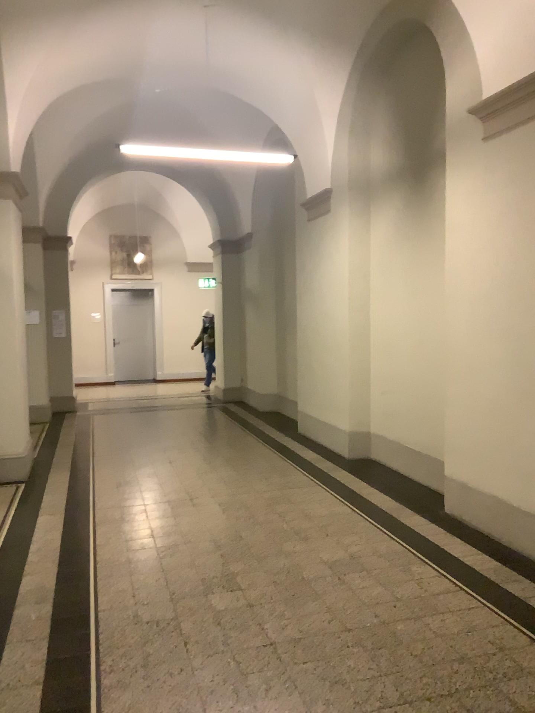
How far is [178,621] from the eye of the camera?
308 cm

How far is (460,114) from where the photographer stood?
14.5 feet

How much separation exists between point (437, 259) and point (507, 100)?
1233 mm

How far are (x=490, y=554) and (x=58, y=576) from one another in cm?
273

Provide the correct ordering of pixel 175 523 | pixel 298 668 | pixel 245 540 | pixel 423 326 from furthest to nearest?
pixel 423 326 > pixel 175 523 > pixel 245 540 > pixel 298 668

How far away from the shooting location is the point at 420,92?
4.75 meters

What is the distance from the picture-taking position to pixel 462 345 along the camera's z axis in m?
4.40

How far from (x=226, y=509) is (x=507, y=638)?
243cm

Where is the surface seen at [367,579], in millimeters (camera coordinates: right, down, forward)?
(604, 1373, 3537)

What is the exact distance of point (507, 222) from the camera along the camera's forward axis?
392 cm

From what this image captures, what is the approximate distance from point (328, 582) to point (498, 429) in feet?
5.08

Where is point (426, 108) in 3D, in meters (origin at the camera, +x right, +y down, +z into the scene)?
(1.26, -1.89, 4.67)

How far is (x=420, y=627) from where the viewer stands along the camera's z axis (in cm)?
300

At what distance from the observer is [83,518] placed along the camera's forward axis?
4.62m

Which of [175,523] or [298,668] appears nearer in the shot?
[298,668]

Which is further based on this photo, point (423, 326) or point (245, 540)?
point (423, 326)

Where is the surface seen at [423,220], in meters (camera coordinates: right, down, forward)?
(1.25, -1.02, 4.73)

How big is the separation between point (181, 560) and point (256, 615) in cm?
88

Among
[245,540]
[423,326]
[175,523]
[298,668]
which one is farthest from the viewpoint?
[423,326]

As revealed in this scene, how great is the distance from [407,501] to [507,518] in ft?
3.43

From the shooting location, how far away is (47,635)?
297 centimetres

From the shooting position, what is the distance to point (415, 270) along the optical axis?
4.86 metres

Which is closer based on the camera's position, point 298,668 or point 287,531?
point 298,668
